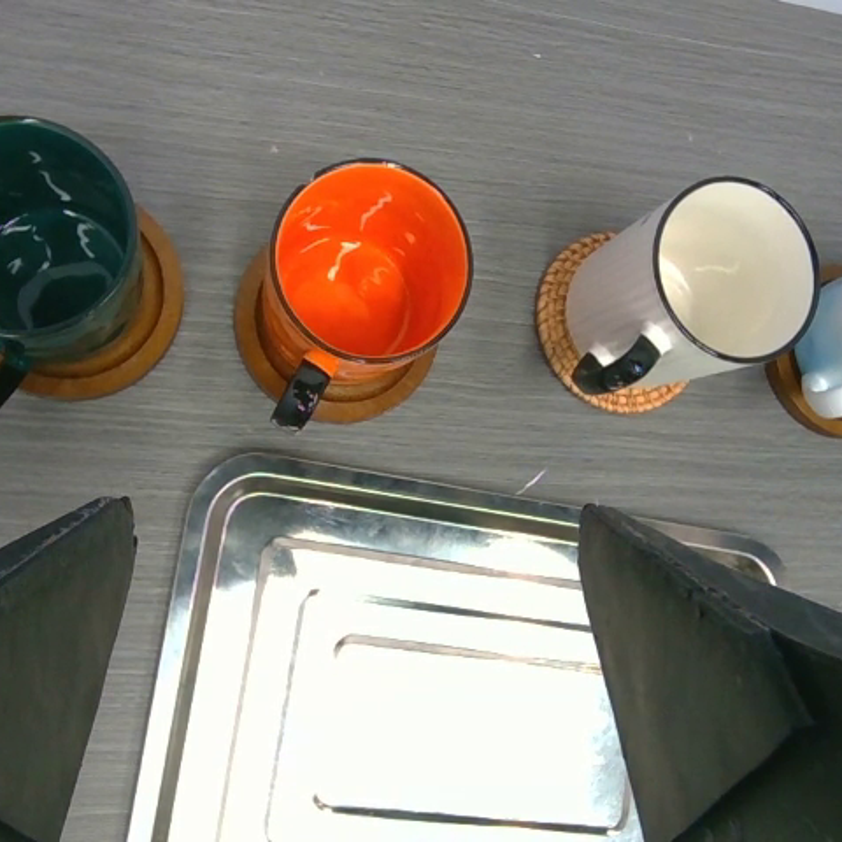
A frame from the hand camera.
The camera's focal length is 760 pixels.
The dark green cup seen at (18, 237) lies roughly 11 inches from the fingertips.
The gap from the gripper tips to the orange cup seen at (372, 264) is around 11 inches.
